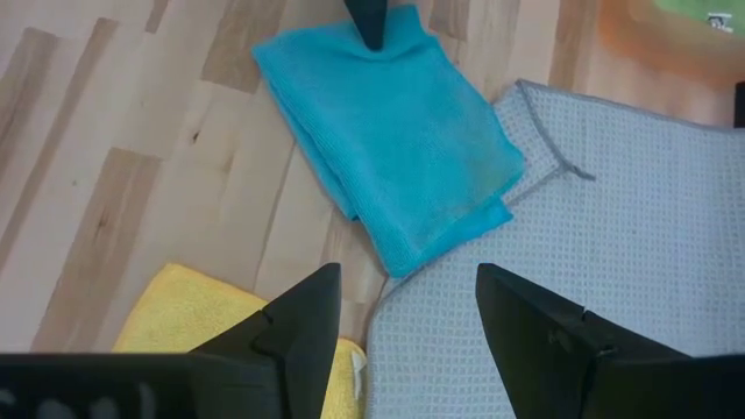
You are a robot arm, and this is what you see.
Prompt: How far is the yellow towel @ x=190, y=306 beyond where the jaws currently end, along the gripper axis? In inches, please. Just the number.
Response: 5

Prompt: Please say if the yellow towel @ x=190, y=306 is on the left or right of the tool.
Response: left

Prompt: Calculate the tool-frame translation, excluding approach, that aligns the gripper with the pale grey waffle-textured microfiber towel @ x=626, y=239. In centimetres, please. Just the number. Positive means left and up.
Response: (-23, -10)

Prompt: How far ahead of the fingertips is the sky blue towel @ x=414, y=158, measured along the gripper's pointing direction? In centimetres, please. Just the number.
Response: 22

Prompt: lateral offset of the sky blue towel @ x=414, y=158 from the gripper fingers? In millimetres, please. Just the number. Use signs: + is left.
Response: -24

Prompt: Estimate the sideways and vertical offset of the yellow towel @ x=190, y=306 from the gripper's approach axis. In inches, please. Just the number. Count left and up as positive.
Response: (6, -4)

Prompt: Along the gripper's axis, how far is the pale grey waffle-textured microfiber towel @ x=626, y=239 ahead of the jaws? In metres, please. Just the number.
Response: 0.23

